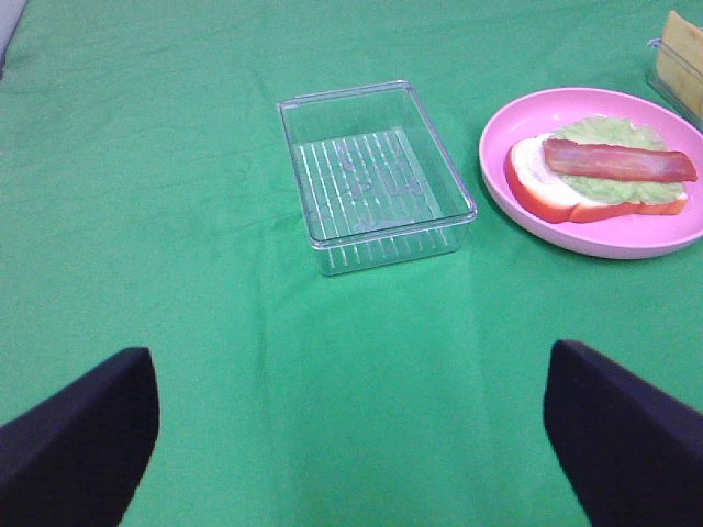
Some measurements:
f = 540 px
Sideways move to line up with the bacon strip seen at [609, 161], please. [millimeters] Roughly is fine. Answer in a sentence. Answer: For the fingers to line up with the bacon strip seen at [609, 161], the hand should shift 235 millimeters to the right.
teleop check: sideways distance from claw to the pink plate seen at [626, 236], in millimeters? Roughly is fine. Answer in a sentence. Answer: Seen from the wrist camera, the pink plate seen at [626, 236] is offset from the fingertips by 236 millimeters to the right.
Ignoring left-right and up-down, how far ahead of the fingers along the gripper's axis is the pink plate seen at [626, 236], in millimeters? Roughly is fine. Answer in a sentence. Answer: The approach-axis offset between the TCP and the pink plate seen at [626, 236] is 323 millimeters.
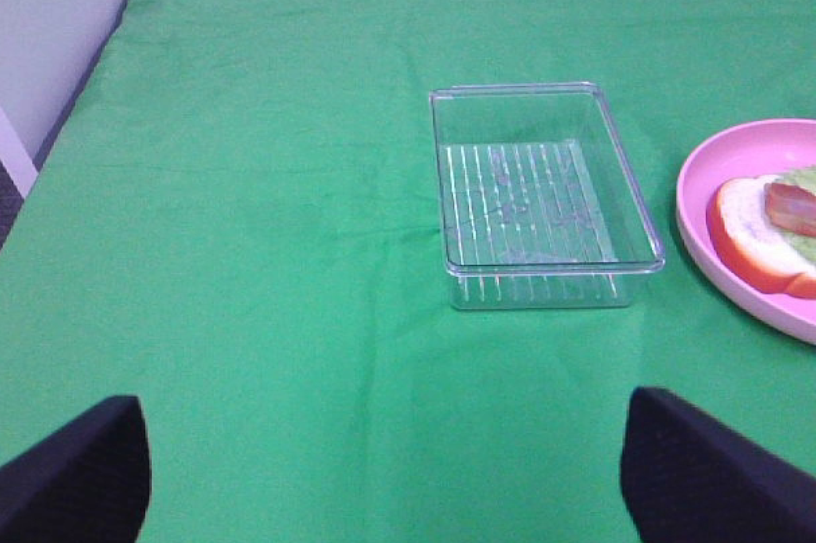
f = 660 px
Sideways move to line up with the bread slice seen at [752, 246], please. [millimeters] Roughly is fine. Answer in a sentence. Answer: For the fingers to line up with the bread slice seen at [752, 246], the hand should shift 249 millimeters to the right.
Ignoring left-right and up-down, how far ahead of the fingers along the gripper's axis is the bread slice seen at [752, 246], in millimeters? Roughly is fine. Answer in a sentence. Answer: The approach-axis offset between the TCP and the bread slice seen at [752, 246] is 314 millimeters.
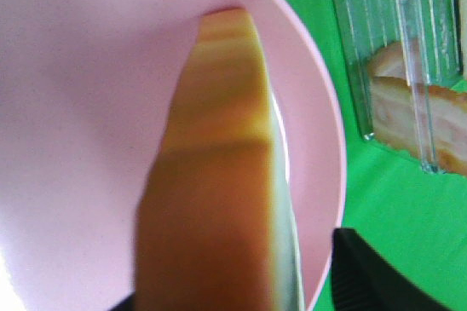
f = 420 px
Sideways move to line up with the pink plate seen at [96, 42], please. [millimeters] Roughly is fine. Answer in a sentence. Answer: For the fingers to line up with the pink plate seen at [96, 42], the hand should shift 58 millimeters to the left.
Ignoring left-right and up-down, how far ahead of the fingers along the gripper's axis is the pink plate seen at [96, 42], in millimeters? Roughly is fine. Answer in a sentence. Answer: The approach-axis offset between the TCP and the pink plate seen at [96, 42] is 47 millimeters.
